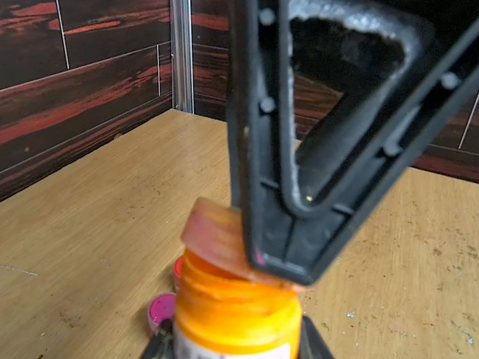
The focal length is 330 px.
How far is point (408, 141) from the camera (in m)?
0.064
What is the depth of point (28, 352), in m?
0.291
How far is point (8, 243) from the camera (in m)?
0.402
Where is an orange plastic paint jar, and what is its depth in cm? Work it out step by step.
Pixel: (238, 319)
Edge pixels: (174, 337), (297, 351)
Apparent size = √((297 − 174)² + (351 − 337)²) = 124 px
Real size ≈ 2.8 cm
Depth = focal length × real size ÷ apparent size = 330 × 2.8 ÷ 124 = 7.5 cm
